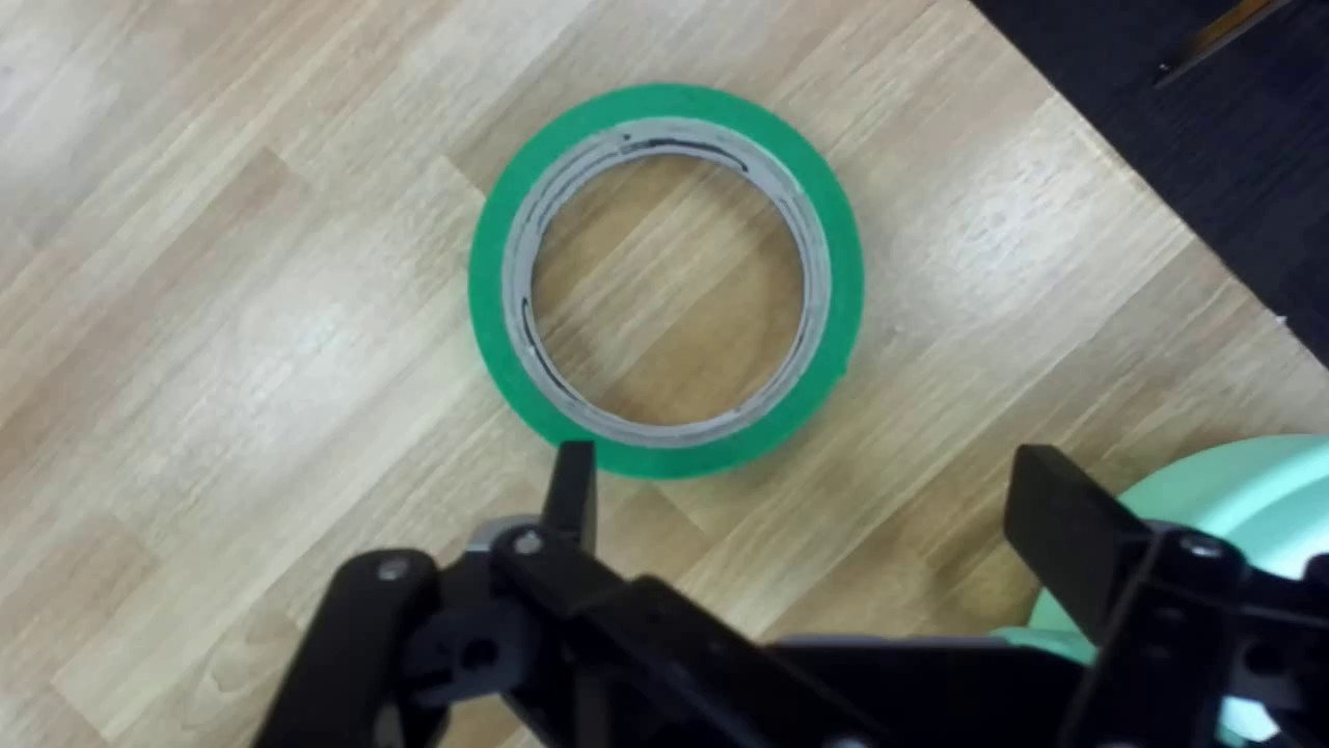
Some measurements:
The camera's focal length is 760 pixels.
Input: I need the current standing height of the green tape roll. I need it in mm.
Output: 27
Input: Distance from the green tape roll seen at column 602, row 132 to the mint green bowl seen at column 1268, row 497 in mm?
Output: 174
